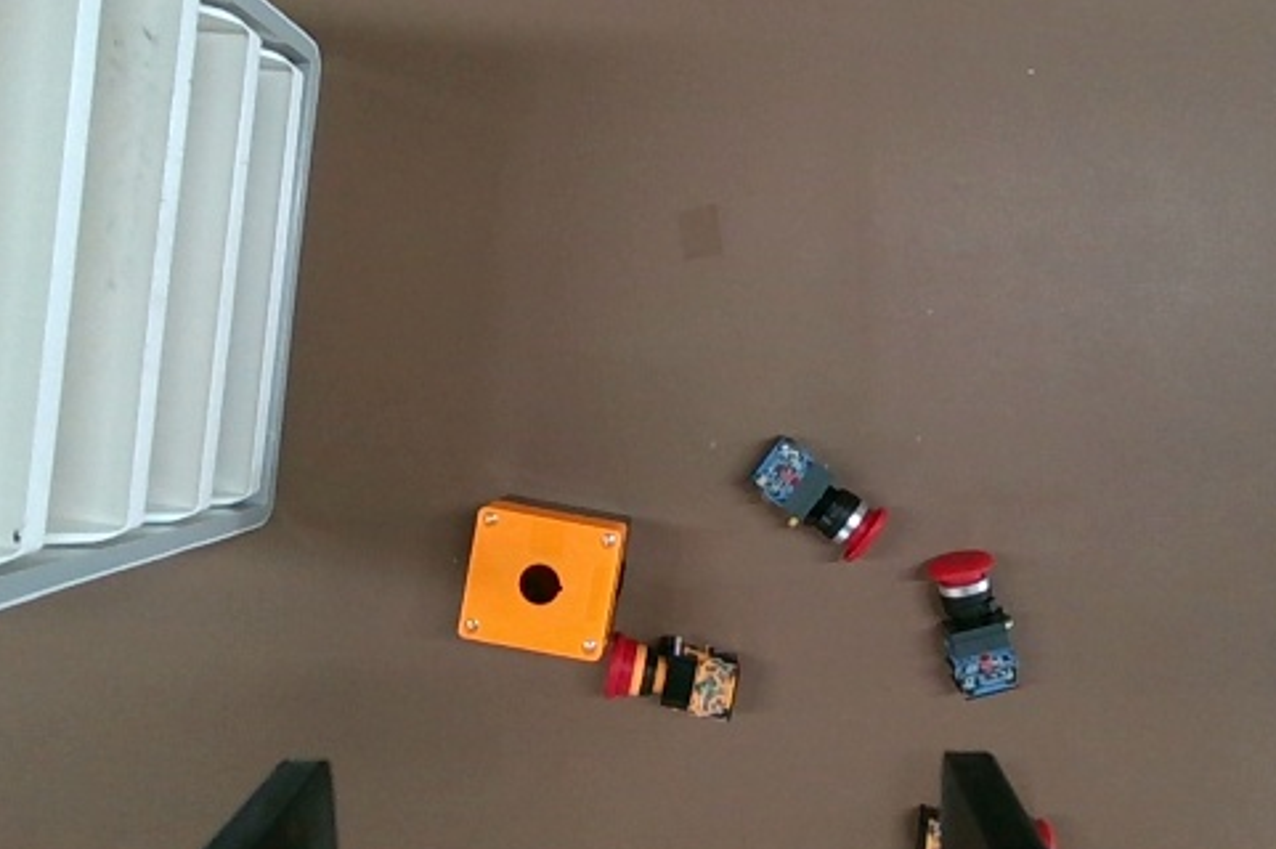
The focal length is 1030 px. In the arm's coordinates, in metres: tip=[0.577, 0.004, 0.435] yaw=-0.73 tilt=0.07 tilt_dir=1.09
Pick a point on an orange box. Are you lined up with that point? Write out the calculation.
Orange box: pixel (545, 577)
Where the gripper would land: (706, 481)
Gap right in the picture ~ -0.086 m
Gap up in the picture ~ -0.043 m
Picture right, in the arm's axes = (cos(yaw), sin(yaw)) = (cos(-0.73), sin(-0.73)) = (0.745, -0.667)
Picture up, in the arm's axes = (-sin(yaw), cos(yaw)) = (0.667, 0.745)
Move = gap right * picture right + gap up * picture up = -0.086 * (0.745, -0.667) + (-0.043) * (0.667, 0.745) = (-0.093, 0.025) m
Target = tip + move = (0.577, 0.004) + (-0.093, 0.025) = (0.484, 0.029) m
Distance to move = sqrt((-0.093)**2 + 0.025**2) = 0.096 m
Lined up (within 0.02 m)? 0.096 >= 0.02, so no
